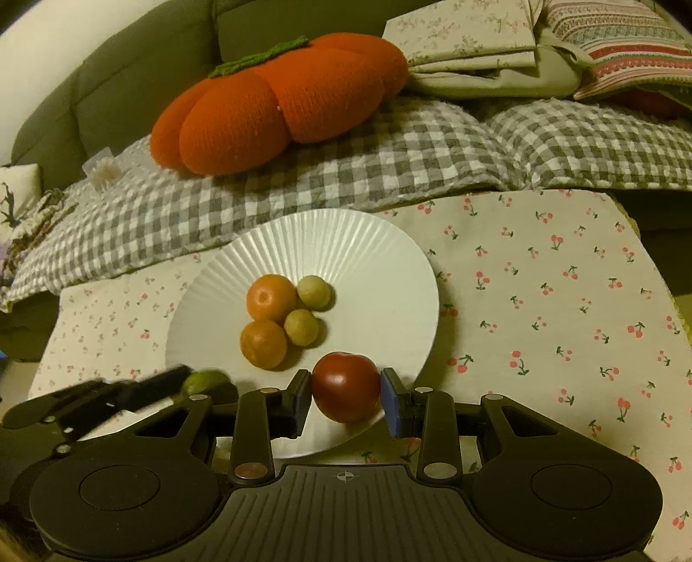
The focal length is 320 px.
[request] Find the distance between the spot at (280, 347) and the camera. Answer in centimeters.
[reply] The spot at (280, 347) sits about 22.4cm away.
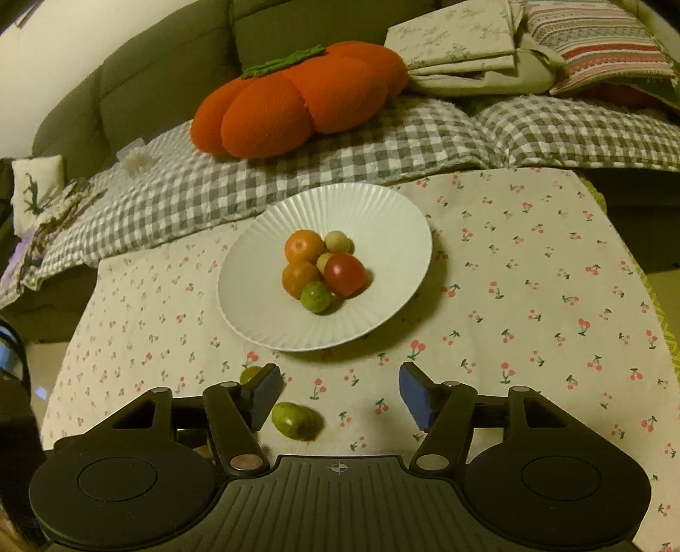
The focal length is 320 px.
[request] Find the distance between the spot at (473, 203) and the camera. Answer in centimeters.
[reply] The spot at (473, 203) sits about 34.1cm away.
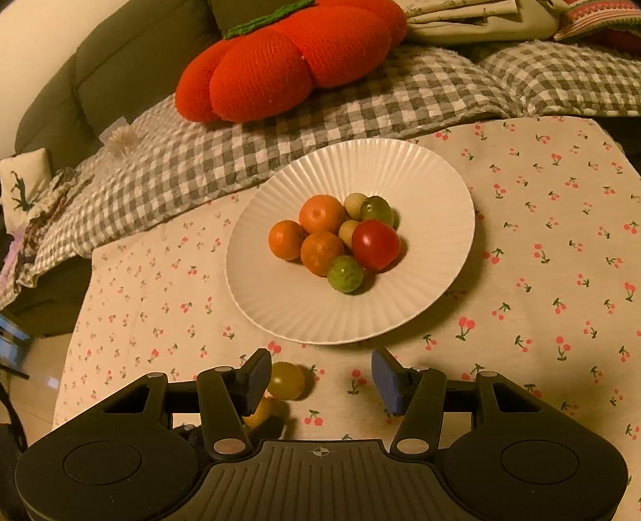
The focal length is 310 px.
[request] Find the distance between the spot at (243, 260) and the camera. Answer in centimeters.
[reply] The spot at (243, 260) sits about 27.5cm away.
